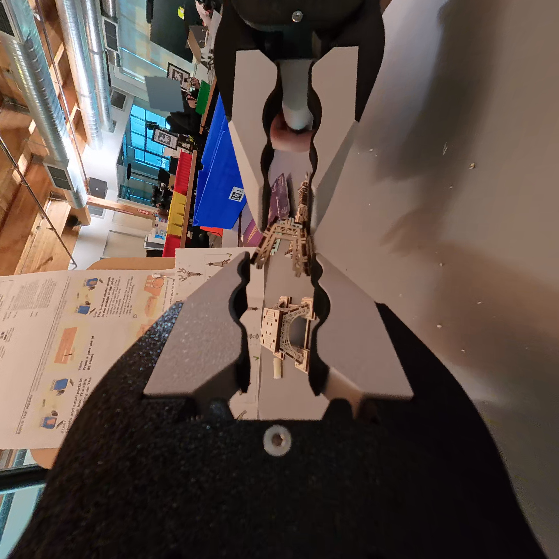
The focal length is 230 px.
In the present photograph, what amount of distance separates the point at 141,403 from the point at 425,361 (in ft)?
0.267

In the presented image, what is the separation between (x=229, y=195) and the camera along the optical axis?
0.542 metres

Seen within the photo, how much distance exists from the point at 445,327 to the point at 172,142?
3890 mm

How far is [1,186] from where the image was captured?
345.7 centimetres

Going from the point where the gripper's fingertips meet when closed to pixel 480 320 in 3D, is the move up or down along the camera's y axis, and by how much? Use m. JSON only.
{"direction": "down", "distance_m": 0.038}

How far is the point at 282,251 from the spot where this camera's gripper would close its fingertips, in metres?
0.211

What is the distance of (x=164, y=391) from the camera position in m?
0.063

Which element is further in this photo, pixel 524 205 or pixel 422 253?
pixel 422 253

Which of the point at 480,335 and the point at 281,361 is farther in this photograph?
the point at 281,361

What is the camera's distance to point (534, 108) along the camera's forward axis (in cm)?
12.6

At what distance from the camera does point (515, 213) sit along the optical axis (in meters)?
0.127

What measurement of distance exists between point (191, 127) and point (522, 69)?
12.795ft

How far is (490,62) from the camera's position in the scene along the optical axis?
0.486 ft

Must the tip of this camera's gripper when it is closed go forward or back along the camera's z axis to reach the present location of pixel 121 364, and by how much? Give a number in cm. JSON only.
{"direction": "back", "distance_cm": 8.3}

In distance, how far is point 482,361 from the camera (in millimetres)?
129

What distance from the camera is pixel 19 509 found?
371.5 cm

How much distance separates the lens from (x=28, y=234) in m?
4.405

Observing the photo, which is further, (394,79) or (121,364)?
(394,79)

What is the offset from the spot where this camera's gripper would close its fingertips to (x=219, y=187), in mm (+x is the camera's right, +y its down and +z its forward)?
(-131, -188, 362)

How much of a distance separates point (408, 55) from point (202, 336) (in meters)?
0.286

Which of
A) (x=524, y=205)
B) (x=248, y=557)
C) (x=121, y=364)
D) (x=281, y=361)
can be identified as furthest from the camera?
(x=281, y=361)

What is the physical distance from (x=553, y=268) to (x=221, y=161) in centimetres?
47.7

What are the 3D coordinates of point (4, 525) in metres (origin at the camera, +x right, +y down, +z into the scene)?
(-4.252, 3.810, 3.630)

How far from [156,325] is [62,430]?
44.5 centimetres

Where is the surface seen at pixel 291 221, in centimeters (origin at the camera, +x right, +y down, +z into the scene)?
(0.7, -3.4, 14.0)

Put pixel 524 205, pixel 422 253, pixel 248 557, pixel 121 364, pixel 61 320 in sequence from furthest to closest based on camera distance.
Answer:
1. pixel 61 320
2. pixel 422 253
3. pixel 524 205
4. pixel 121 364
5. pixel 248 557

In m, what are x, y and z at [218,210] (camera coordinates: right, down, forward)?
(-0.152, -0.170, 0.583)
